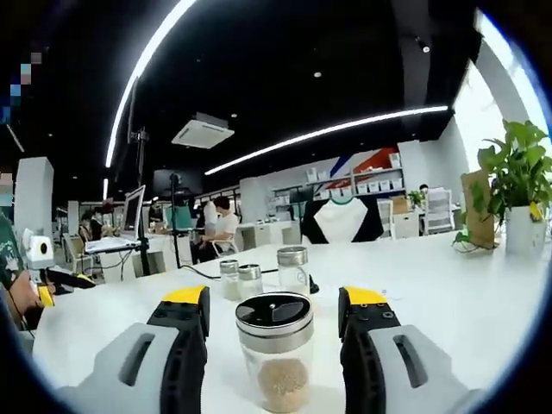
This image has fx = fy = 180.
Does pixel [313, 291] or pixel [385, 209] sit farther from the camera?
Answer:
Pixel [385, 209]
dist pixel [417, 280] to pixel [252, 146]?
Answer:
4.6 m
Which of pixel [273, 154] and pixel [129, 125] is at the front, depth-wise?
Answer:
Pixel [129, 125]
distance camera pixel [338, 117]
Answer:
3.4 m
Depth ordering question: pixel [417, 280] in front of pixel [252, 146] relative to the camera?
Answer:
Yes
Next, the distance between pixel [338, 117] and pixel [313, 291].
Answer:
3.9 m
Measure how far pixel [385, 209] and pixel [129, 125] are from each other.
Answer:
2.6 m
